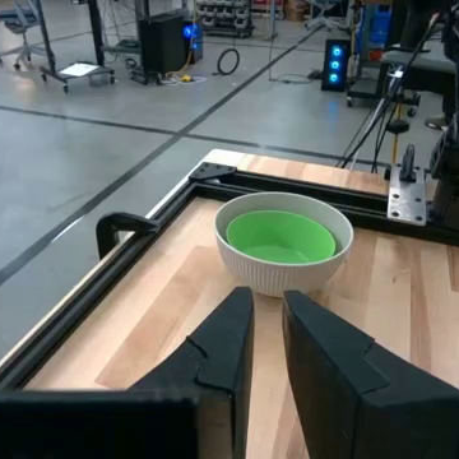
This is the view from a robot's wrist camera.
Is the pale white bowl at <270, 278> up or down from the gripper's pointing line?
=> In the gripper's own frame, the vertical direction toward the pale white bowl at <270, 278> is down.
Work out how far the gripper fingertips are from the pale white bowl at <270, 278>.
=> About 29.6 centimeters from the pale white bowl at <270, 278>.
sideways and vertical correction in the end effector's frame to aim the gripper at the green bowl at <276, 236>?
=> To line the gripper up with the green bowl at <276, 236> in its own frame, it should move 4.4 centimeters to the right and 12.1 centimeters down.
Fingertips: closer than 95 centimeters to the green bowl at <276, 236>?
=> yep
